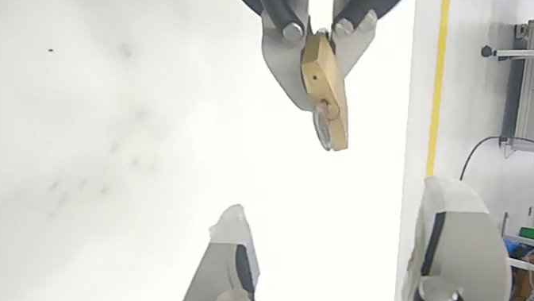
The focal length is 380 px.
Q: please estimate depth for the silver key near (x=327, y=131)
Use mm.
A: Close to 190 mm.
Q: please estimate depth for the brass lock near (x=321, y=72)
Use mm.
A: Close to 166 mm.
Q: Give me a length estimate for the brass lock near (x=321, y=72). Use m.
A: Looks like 0.057 m.
